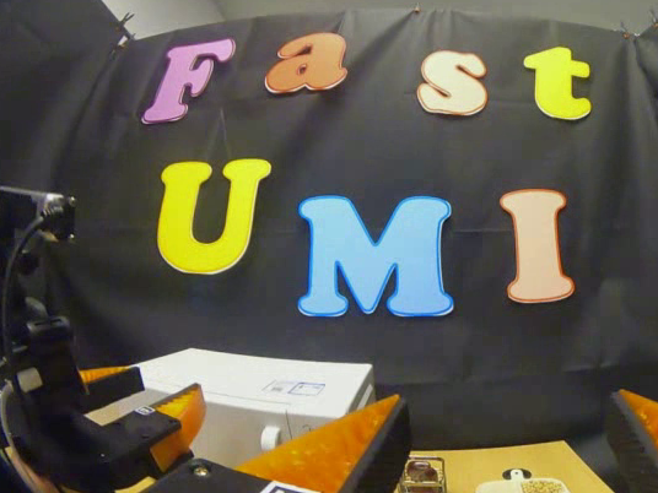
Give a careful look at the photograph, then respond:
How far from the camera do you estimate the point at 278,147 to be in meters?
0.970

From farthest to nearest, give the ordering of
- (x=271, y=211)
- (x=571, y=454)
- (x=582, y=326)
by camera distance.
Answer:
1. (x=271, y=211)
2. (x=582, y=326)
3. (x=571, y=454)

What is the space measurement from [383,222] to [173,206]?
0.561 m

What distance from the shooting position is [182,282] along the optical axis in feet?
3.121

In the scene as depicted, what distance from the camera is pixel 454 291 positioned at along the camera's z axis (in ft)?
2.712

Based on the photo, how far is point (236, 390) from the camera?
0.580 meters

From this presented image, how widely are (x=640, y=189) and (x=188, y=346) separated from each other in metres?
1.218

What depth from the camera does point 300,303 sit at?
2.913ft

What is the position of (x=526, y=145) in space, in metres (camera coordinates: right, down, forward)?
(0.475, -0.294, 0.860)

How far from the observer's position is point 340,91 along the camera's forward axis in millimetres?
978

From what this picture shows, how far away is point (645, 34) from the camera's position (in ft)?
2.507

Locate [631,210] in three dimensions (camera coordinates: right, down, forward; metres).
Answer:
(0.724, -0.103, 0.745)

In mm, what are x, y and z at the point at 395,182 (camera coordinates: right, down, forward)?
(152, -170, 901)

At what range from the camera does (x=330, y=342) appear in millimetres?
861

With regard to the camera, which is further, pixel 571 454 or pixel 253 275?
pixel 253 275

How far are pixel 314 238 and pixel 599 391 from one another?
2.543ft

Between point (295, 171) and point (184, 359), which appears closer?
point (184, 359)

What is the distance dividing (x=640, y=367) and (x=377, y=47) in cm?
119.4

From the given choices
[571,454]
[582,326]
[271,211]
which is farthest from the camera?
[271,211]

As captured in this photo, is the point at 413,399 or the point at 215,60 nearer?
the point at 413,399

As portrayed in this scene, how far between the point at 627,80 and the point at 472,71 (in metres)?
0.486

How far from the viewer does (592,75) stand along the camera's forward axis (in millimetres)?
861

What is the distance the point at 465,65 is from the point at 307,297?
80.0 cm
